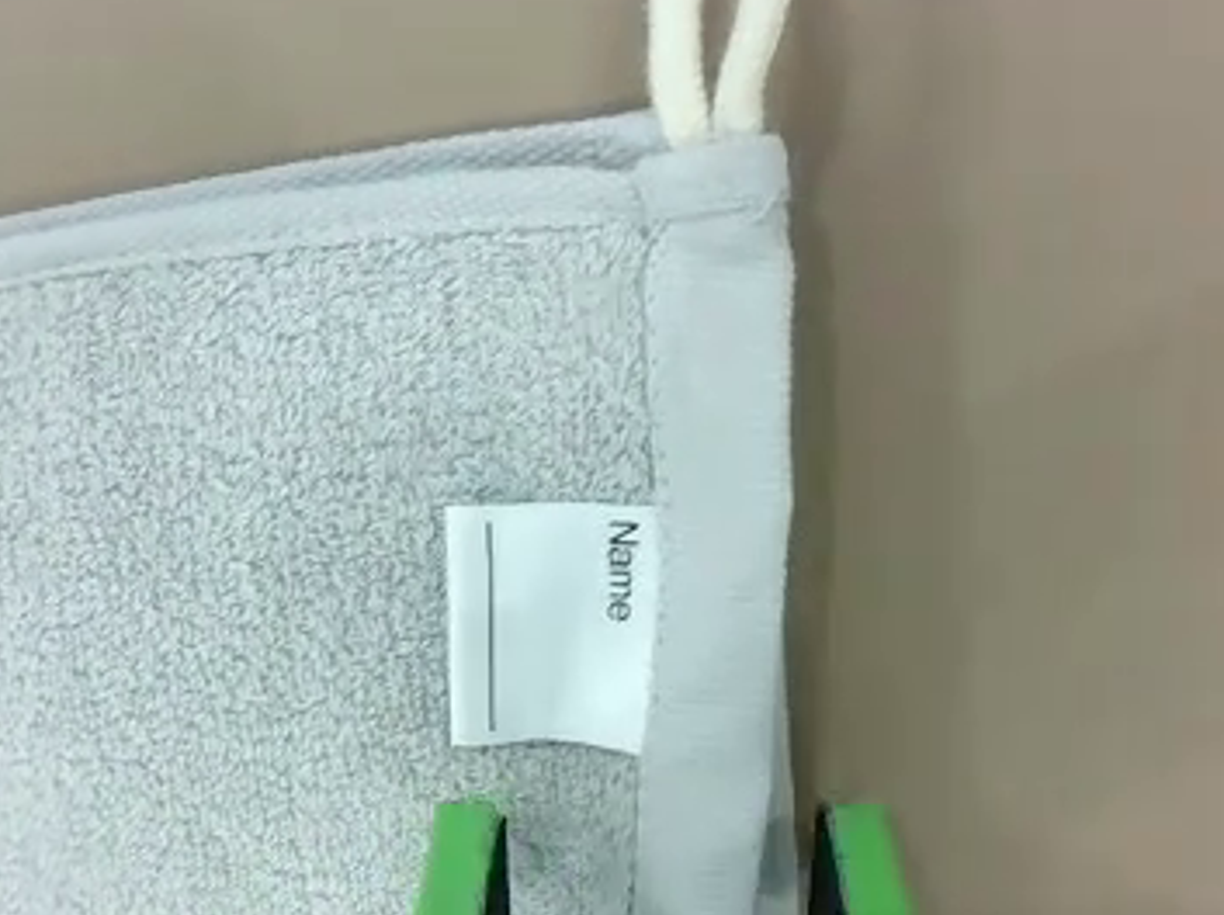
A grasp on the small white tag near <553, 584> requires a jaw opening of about 26 millimetres.
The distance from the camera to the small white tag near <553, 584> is 158 millimetres.
